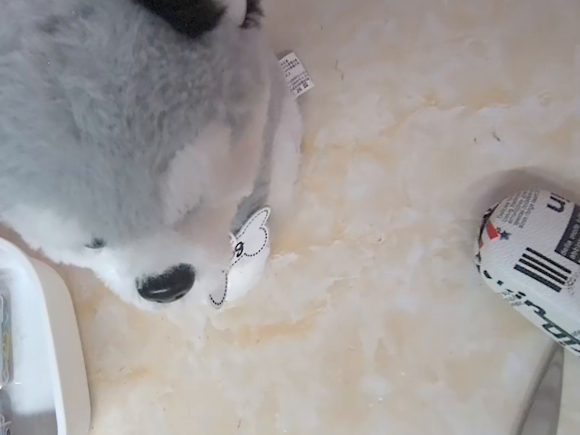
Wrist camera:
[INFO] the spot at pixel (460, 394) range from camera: 32.3 cm
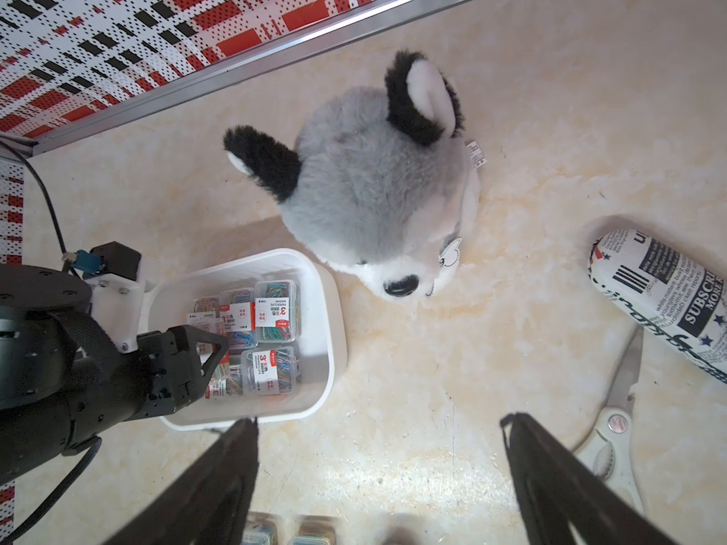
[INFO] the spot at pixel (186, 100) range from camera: 49.6 cm
